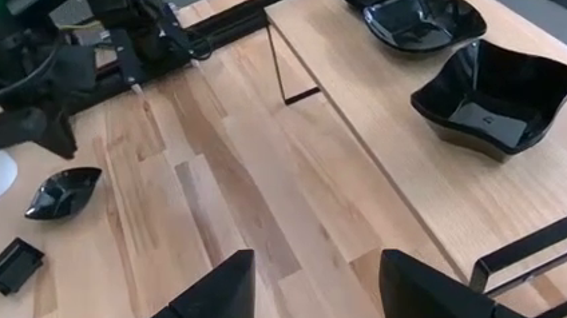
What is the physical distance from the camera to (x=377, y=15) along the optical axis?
42.5cm

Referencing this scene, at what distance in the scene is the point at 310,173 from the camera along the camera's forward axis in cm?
53.9

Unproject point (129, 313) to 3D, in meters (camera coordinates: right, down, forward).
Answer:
(-0.170, 0.170, 0.464)

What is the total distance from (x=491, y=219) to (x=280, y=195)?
0.28 meters

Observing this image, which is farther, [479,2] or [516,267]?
[479,2]

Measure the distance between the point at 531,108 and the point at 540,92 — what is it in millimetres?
13

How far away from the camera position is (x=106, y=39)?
84.4 centimetres

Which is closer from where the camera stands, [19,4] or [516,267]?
[516,267]

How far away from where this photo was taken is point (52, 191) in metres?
0.58

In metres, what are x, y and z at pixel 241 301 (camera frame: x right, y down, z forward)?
(-0.008, 0.028, 0.082)

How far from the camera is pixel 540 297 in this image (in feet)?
1.26

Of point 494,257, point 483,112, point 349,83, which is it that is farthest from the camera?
point 349,83

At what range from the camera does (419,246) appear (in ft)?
1.45

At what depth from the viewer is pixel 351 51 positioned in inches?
17.13

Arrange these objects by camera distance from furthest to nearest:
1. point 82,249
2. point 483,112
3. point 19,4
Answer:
point 19,4
point 82,249
point 483,112

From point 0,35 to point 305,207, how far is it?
0.35 m

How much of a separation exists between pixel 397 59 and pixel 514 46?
10.0 cm

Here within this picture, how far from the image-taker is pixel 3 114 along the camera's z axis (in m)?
0.43

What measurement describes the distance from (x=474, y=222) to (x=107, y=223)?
0.45 m

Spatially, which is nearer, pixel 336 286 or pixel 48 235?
pixel 336 286

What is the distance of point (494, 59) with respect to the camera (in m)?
0.34

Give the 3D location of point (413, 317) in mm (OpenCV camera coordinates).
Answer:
(25, 31, 82)

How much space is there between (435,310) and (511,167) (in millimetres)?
271
